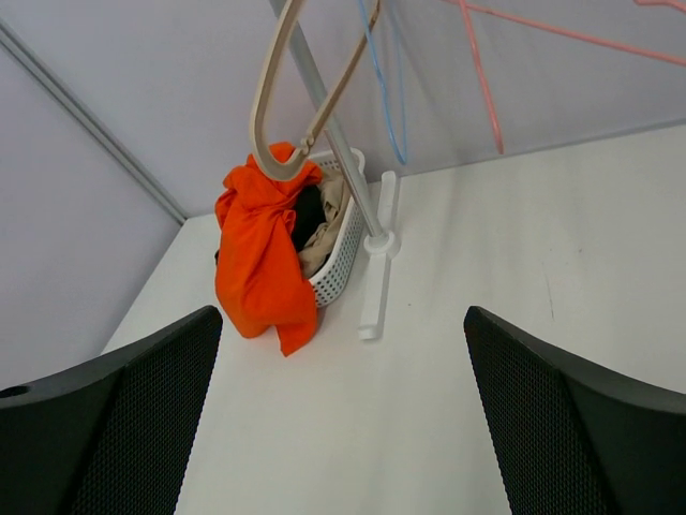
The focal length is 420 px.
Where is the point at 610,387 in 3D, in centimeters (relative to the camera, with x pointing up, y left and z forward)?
(-2.4, -4.9, 7.8)

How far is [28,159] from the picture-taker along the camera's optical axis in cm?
83.3

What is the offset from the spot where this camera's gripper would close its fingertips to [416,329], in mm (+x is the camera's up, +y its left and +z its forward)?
(-82, -98, 444)

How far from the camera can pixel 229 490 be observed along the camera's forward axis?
1.831 ft

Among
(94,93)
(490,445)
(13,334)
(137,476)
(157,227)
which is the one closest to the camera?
(137,476)

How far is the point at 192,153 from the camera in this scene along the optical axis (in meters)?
0.958

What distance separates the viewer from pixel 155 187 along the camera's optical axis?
107.1cm

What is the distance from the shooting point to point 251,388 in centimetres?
65.6

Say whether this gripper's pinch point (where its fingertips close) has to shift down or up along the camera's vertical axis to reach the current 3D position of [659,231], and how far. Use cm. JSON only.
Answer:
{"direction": "up", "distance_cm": 5.4}

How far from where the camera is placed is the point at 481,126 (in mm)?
735

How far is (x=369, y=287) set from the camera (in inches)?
26.05

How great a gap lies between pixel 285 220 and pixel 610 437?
627 millimetres

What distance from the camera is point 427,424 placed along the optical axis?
1.646ft

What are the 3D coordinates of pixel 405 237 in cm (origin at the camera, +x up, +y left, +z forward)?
(3.9, -9.9, 72.2)

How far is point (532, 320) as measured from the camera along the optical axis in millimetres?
529

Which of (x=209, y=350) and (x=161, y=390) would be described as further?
(x=209, y=350)

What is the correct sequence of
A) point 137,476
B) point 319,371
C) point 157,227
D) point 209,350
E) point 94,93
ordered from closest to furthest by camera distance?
point 137,476
point 209,350
point 319,371
point 94,93
point 157,227

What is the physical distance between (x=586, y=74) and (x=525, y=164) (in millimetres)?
156

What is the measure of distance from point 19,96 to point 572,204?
3.416 ft

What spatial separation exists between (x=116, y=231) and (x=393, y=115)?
70.2 centimetres

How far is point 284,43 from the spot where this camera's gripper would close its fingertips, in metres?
0.332

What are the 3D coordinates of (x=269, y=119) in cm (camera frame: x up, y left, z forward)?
(27.9, 15.5, 82.9)

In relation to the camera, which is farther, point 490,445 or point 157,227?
point 157,227

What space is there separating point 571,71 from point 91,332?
3.433 feet

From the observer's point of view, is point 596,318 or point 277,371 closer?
point 596,318

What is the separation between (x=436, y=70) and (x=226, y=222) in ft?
1.406

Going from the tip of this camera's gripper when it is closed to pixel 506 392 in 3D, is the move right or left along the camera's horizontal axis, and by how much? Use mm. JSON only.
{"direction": "right", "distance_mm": 44}
